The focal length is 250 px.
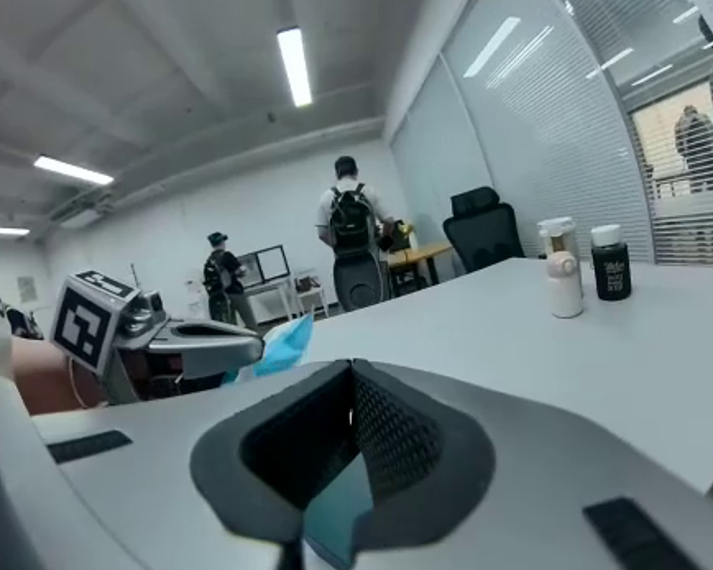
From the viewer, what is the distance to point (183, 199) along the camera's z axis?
3.518 metres

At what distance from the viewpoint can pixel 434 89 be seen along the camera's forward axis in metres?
1.806

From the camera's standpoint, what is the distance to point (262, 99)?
9.893 ft

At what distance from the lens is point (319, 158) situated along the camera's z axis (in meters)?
3.569

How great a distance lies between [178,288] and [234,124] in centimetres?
284.0

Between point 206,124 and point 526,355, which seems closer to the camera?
point 526,355

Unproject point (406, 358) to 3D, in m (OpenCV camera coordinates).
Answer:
(0.112, 0.168, 0.560)

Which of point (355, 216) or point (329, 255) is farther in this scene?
point (329, 255)

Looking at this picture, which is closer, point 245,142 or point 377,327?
point 377,327

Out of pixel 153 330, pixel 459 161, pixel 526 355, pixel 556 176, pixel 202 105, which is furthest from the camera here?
pixel 202 105

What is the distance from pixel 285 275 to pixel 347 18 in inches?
134.15

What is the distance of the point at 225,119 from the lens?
10.460 ft

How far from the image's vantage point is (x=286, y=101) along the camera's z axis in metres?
3.220

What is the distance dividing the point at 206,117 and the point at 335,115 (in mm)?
2142

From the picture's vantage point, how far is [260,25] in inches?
67.88

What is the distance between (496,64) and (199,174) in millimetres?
4007

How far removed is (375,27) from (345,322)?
3475 millimetres

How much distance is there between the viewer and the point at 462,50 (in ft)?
4.080

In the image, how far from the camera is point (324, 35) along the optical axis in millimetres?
2034

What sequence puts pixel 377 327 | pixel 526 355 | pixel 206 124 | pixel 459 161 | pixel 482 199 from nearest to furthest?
1. pixel 526 355
2. pixel 377 327
3. pixel 482 199
4. pixel 459 161
5. pixel 206 124

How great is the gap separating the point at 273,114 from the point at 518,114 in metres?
2.818

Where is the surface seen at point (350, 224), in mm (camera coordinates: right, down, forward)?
(-36, -386, 1546)

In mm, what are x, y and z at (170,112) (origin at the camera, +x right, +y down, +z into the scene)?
(-2797, -2433, 2556)
